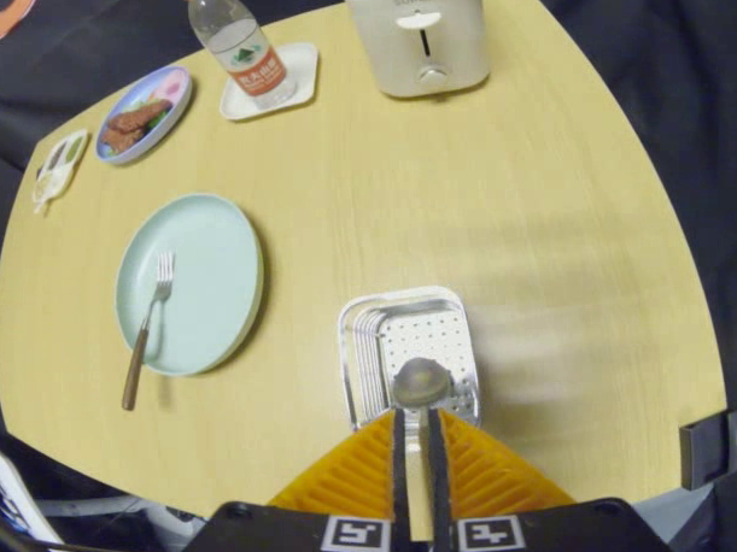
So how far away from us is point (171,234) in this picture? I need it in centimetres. 41.8 cm
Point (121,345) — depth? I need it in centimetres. 40.3 cm
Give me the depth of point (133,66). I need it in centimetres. 61.6 cm
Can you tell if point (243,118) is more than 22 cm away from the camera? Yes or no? yes
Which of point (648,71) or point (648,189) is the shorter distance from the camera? point (648,189)
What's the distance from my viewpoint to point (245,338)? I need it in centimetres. 36.3 cm
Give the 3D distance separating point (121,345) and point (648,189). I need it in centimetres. 61.5 cm
